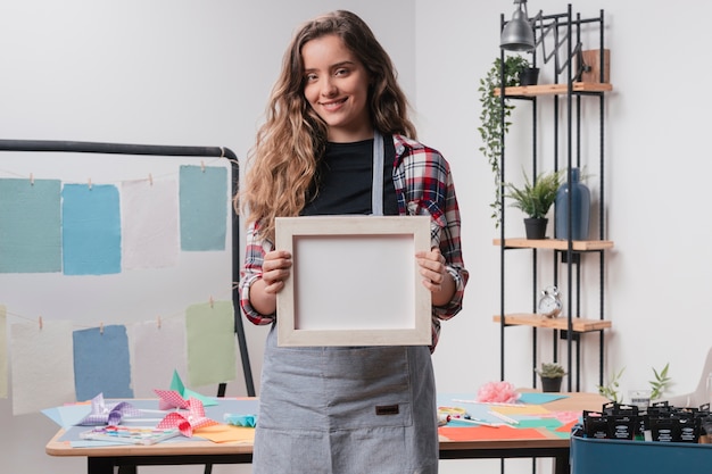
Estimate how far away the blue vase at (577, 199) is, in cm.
420.3
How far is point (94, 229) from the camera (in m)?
3.754
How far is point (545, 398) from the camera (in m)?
2.996
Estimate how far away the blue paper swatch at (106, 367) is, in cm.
381.2
